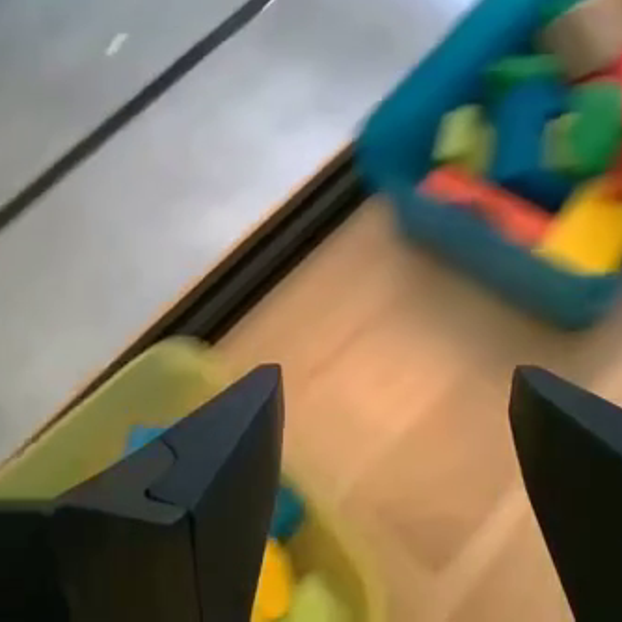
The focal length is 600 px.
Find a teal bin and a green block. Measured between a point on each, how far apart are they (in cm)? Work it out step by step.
Teal bin: pixel (565, 297), depth ~ 23.6 cm
Green block: pixel (596, 135), depth ~ 24.6 cm
Gap in the image plane ~ 6.9 cm
Depth gap = 24.6 - 23.6 = 1.0 cm
Distance = sqrt(gap in the image plane**2 + depth gap**2) = sqrt(6.9**2 + 1.0**2) = 7.0 cm
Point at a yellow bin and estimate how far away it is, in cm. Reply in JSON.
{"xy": [166, 382], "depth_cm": 23.3}
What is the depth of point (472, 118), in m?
0.293
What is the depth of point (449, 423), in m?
0.259
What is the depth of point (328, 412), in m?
0.272
